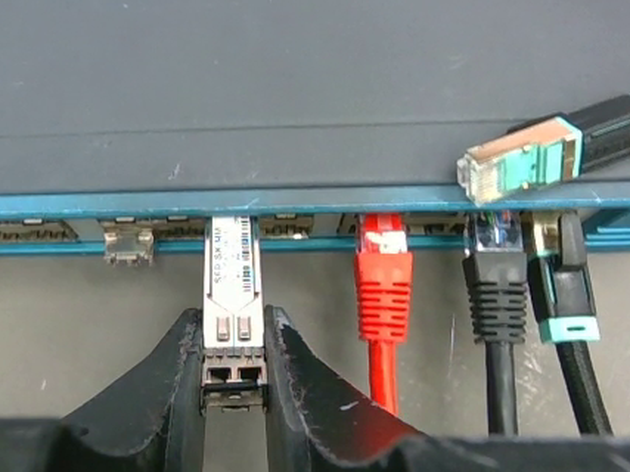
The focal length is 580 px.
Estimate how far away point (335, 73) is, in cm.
14.6
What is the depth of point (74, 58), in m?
0.153
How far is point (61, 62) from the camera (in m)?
0.153
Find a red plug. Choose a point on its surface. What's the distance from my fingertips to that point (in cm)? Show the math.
Where the fingertips would meet: pixel (235, 323), depth ≈ 14.9 cm
Red plug: pixel (382, 258), depth ≈ 14.2 cm
Ahead = object depth − fingertip depth = 14.2 − 14.9 = -0.7 cm
Right of the fingertips ≈ 3.6 cm
Down from the fingertips ≈ -1.7 cm
Total distance = √(ahead² + right² + down²) = √((-0.7)² + 3.6² + (-1.7)²) = 4.0 cm
